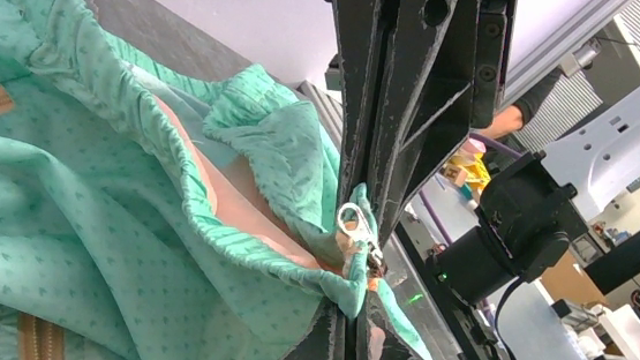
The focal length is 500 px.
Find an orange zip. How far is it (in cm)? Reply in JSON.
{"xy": [39, 334], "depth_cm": 15.9}
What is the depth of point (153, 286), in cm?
17.6
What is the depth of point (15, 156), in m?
0.156
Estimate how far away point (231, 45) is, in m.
0.525
